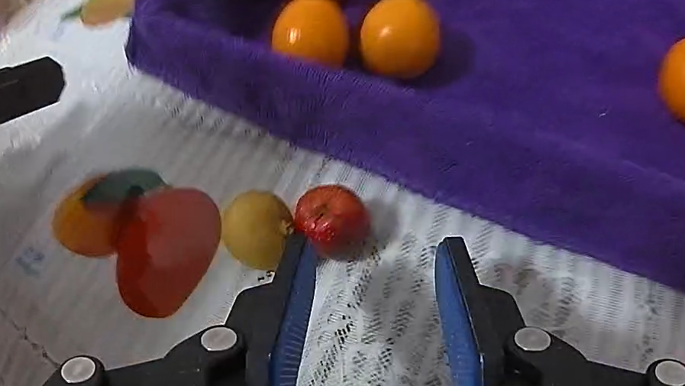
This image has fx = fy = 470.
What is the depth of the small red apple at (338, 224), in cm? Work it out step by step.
Actual size ≈ 2.3 cm
Endpoints: (308, 191), (357, 245)
Apparent size = √((357 − 308)² + (245 − 191)²) = 73 px
Depth = focal length × actual size ÷ apparent size = 470 × 2.3 ÷ 73 = 14.8 cm
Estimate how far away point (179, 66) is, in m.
0.189
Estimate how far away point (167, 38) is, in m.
0.179
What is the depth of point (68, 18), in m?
0.263
